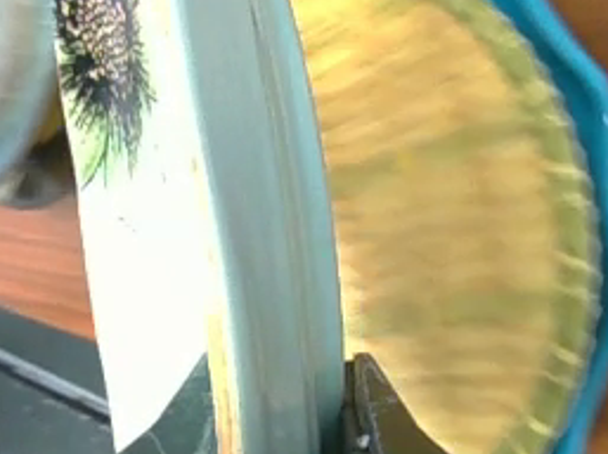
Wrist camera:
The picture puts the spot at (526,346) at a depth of 9.5 inches.
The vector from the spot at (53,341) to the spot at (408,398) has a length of 10.0 inches.
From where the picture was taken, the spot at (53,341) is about 18.8 inches away.
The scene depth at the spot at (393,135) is 10.9 inches.
